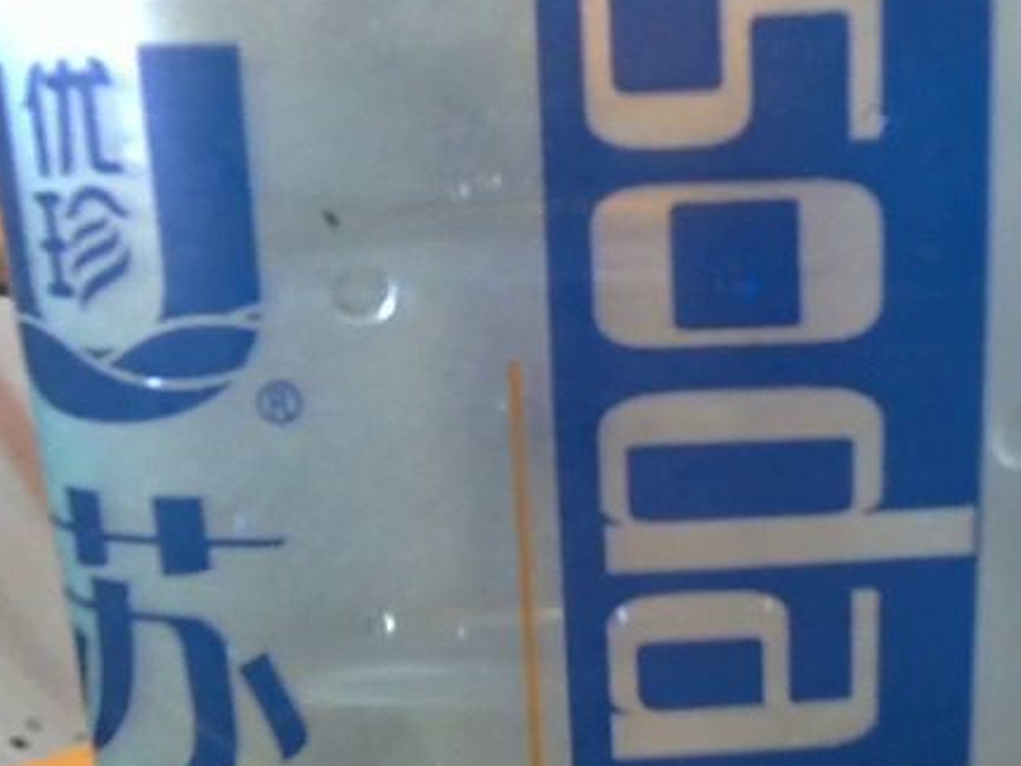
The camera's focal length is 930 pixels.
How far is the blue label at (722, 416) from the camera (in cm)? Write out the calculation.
True span ~ 2.2 cm
Opposite edges: (555, 418), (978, 414)
Span in pixels = sqrt((978 - 555)**2 + (418 - 414)**2) = 423 px
Depth = focal length * true span / span in pixels = 930 * 2.2 / 423 = 4.8 cm
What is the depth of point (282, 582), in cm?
4.6
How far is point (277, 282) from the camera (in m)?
0.044
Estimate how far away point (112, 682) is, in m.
0.047
